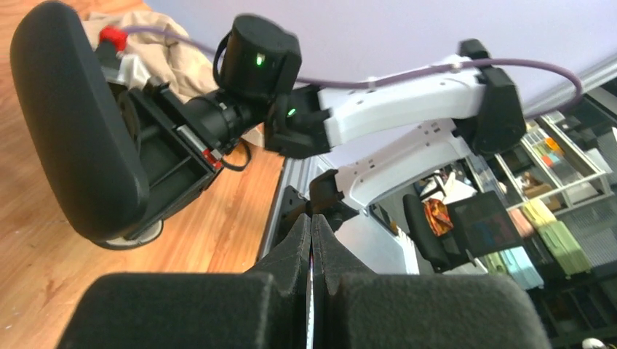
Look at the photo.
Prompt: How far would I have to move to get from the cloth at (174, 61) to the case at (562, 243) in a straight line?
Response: Around 3.94 m, point to point.

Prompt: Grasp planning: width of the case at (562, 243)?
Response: About 0.26 m.

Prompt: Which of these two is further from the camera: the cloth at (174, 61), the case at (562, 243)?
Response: The case is further away.

